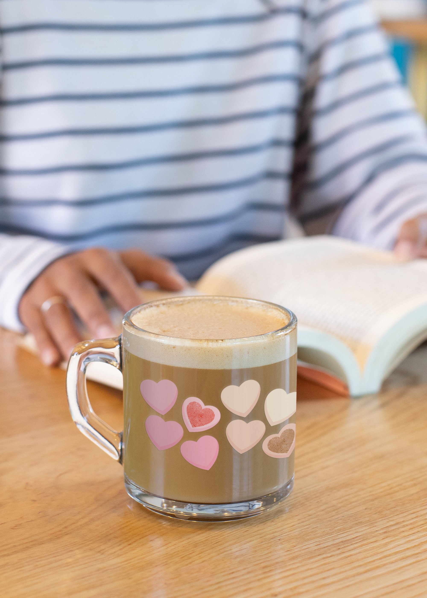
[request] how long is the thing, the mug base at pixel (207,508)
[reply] 7.5 centimetres, roughly.
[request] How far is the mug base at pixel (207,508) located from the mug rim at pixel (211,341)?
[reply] approx 8.0 centimetres
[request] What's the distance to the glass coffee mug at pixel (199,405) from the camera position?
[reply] I'd say 42.6 centimetres.
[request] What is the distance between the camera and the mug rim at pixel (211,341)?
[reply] Roughly 42.0 centimetres from the viewpoint.
